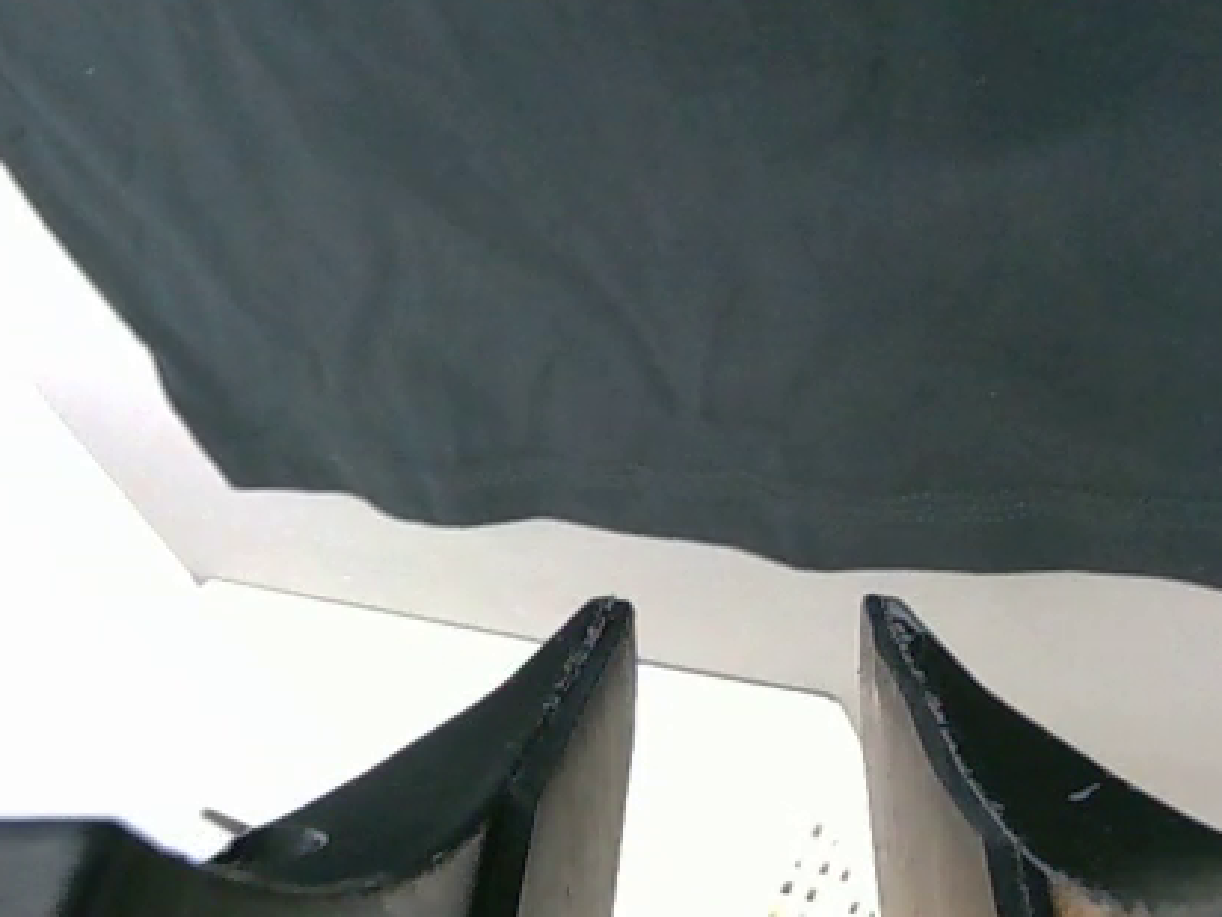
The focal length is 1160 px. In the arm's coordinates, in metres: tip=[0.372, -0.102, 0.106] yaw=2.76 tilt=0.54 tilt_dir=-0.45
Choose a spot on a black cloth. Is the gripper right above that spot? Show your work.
Black cloth: pixel (989, 167)
Spot straight below the gripper: (1001, 275)
Offset right in the picture ≈ -0.005 m
Offset up in the picture ≈ 0.018 m
Picture right, in the arm's axes = (cos(yaw), sin(yaw)) = (cos(2.76), sin(2.76)) = (-0.928, 0.372)
Picture up, in the arm's axes = (-sin(yaw), cos(yaw)) = (-0.372, -0.928)
Move = offset right * picture right + offset up * picture up = -0.005 * (-0.928, 0.372) + 0.018 * (-0.372, -0.928) = (-0.002, -0.019) m
Target = tip + move = (0.372, -0.102) + (-0.002, -0.019) = (0.370, -0.121) m
Length of the move = sqrt((-0.002)^2 + (-0.019)^2) = 0.019 m
Lined up (within 0.02 m)? 0.019 < 0.02, so yes
